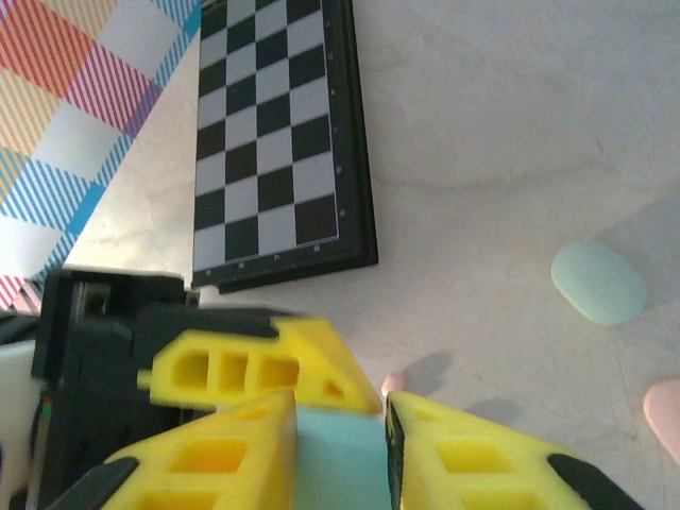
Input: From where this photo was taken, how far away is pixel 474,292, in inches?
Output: 12.8 in.
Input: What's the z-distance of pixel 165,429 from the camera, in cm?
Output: 14.8 cm.
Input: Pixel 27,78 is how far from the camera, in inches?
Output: 19.7 in.
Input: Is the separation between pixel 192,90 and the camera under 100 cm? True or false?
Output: True.
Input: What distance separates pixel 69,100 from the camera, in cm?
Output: 54.6 cm.
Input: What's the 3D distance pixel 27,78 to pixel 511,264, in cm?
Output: 58.4 cm.
